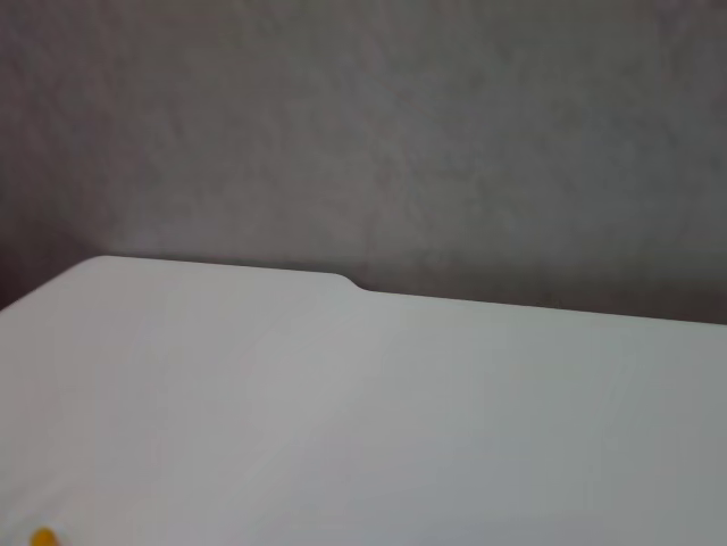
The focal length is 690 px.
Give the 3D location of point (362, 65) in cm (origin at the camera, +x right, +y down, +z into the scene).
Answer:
(-0.7, -16.6, 54.8)

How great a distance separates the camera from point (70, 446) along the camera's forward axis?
503 mm

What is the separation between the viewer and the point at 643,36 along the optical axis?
1.530ft

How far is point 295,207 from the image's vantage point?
0.65 metres

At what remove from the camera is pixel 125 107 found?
0.67 metres

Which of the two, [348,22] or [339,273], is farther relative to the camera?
[339,273]

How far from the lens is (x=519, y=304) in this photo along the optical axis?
60.2cm

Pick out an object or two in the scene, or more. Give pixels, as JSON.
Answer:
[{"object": "banana", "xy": [44, 537]}]

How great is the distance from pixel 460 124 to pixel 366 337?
0.606ft

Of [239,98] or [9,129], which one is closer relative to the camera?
[239,98]

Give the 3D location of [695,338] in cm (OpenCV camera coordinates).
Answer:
(22.1, 4.3, 47.3)

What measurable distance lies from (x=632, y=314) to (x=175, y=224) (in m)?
0.46

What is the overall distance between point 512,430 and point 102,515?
0.26m

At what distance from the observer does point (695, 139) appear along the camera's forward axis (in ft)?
1.59

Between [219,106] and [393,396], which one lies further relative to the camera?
[219,106]

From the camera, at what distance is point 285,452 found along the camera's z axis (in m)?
0.45

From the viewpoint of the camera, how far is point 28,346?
0.63m

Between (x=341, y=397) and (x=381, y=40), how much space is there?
10.74 inches
